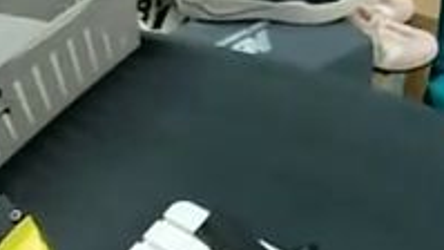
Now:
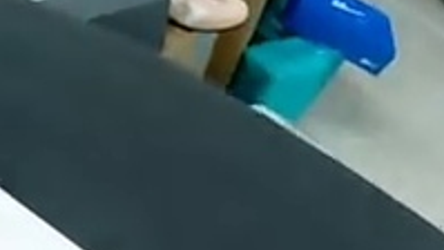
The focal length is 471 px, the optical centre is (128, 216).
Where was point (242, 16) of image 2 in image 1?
[433, 50]
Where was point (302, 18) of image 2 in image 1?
out of view
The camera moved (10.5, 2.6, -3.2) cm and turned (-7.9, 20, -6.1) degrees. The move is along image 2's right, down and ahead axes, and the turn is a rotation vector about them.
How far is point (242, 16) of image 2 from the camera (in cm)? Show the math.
Same point in image 1: (433, 50)
Lens distortion: too large to triangulate
Depth ≈ 79.1 cm
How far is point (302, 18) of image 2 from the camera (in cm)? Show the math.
Same point in image 1: out of view, so can't triangulate
Depth ≈ 111.9 cm
